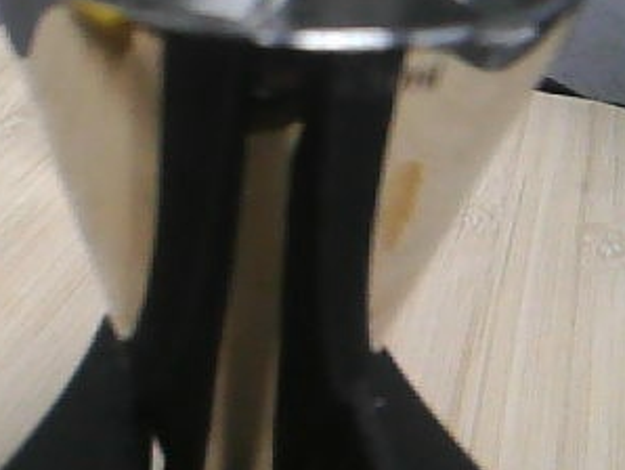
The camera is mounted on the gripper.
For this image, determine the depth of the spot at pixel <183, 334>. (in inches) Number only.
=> 3.1
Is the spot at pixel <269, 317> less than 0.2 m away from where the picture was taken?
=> Yes.
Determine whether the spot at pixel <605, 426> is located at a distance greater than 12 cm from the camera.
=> Yes.
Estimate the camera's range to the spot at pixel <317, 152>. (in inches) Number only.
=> 2.6
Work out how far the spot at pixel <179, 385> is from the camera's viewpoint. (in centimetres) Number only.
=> 8.4
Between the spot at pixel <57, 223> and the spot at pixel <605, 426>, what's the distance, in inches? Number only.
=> 4.8
